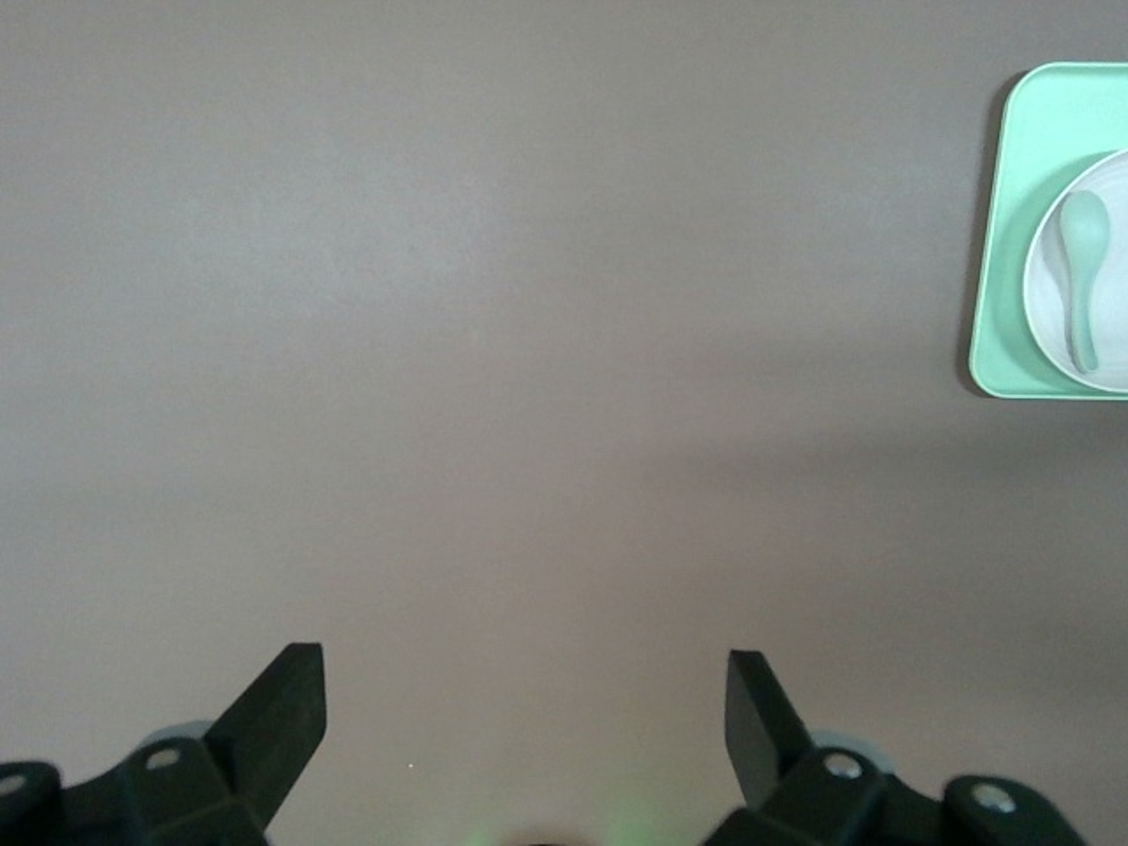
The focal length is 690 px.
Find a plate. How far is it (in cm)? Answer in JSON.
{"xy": [1047, 272], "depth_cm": 56.6}
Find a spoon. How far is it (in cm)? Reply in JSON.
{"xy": [1083, 219], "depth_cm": 55.2}
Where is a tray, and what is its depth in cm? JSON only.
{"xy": [1067, 110], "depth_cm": 54.7}
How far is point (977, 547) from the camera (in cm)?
62.4
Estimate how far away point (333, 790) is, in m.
0.690
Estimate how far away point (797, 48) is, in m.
0.541
